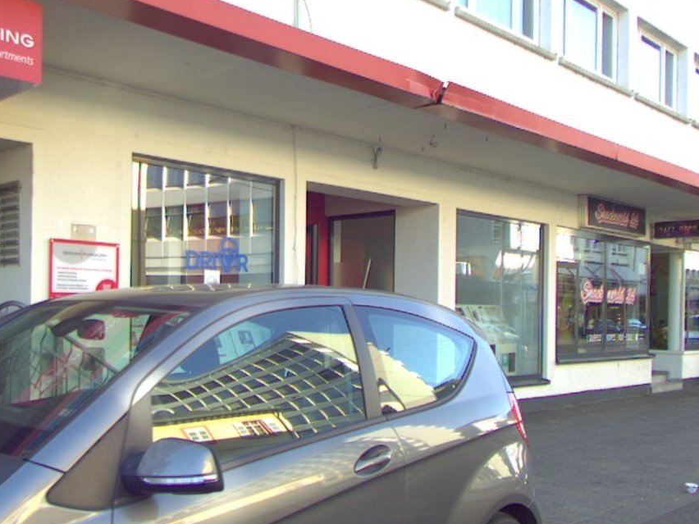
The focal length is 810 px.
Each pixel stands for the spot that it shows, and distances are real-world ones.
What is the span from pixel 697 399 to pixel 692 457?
636cm

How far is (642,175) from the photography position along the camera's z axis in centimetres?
1314

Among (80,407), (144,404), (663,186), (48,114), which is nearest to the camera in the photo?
(80,407)

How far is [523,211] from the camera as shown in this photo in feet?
41.7

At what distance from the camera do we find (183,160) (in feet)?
24.9

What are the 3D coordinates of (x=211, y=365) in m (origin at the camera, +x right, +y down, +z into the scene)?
(-0.76, 0.55, 4.40)

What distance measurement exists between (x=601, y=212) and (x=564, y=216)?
1058mm

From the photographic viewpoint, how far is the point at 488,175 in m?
12.0

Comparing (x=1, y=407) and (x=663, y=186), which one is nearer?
(x=1, y=407)

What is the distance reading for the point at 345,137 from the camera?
9496mm

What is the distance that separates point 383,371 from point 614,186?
36.5 ft

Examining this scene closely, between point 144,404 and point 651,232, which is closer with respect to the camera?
point 144,404

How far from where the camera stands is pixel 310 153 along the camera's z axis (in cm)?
900

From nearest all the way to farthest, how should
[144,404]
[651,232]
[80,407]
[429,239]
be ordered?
[80,407]
[144,404]
[429,239]
[651,232]

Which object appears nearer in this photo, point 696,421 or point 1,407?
point 1,407

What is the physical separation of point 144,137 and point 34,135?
1.12 metres

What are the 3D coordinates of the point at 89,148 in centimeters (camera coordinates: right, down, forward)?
(-222, -94, 676)

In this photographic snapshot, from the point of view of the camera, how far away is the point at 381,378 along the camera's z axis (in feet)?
12.5

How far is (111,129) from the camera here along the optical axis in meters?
6.96

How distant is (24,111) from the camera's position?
20.7 ft

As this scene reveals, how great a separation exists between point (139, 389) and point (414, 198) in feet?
24.6

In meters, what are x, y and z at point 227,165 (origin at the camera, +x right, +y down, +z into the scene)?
(-1.23, -0.93, 8.05)

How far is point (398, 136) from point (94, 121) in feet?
13.3
